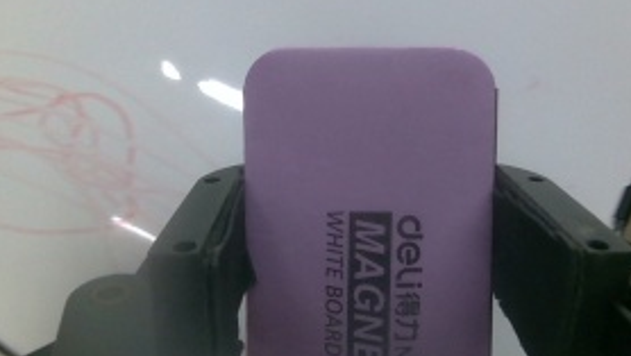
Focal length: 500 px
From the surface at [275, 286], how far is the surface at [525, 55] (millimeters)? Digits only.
139
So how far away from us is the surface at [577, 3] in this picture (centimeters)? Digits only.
17.9
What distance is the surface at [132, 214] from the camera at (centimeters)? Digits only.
18.2
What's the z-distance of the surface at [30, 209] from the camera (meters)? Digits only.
0.188
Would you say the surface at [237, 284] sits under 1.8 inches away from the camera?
no
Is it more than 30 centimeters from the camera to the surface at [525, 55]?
no
